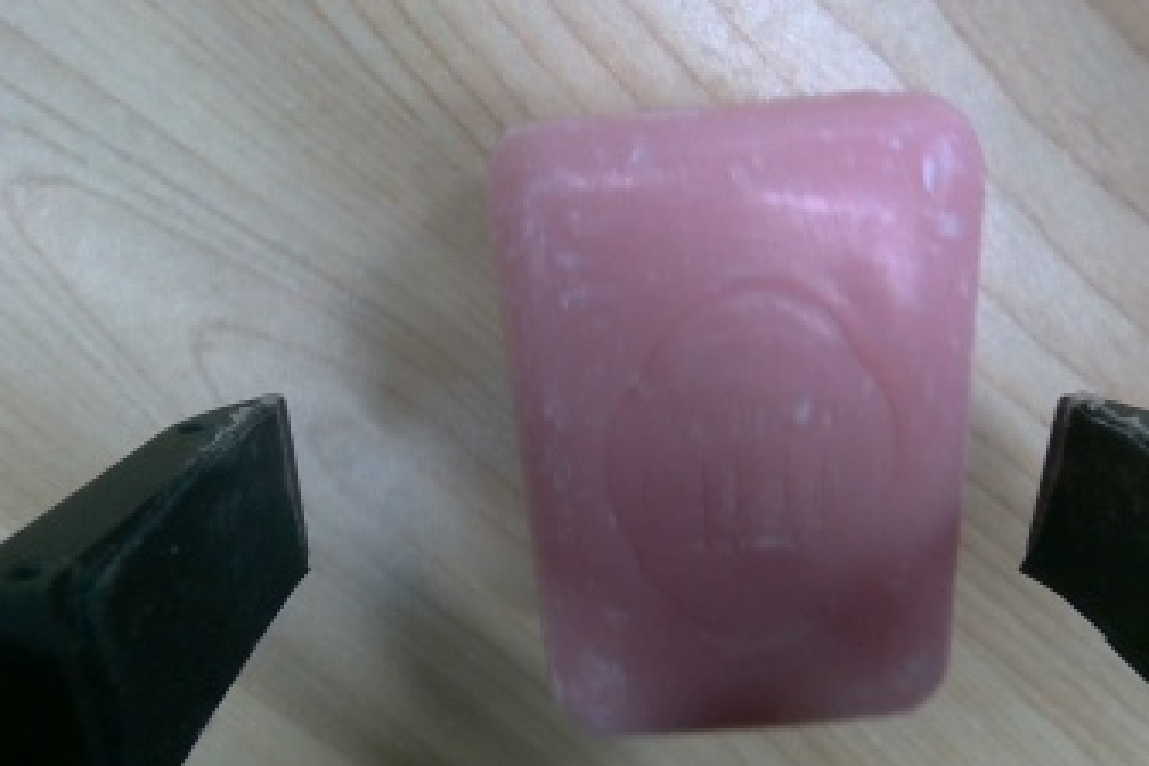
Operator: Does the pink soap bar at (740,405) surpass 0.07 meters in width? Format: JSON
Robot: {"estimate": false}
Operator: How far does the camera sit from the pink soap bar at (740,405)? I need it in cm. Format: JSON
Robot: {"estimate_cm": 7.7}
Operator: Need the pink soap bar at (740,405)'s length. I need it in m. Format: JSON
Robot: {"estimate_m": 0.071}
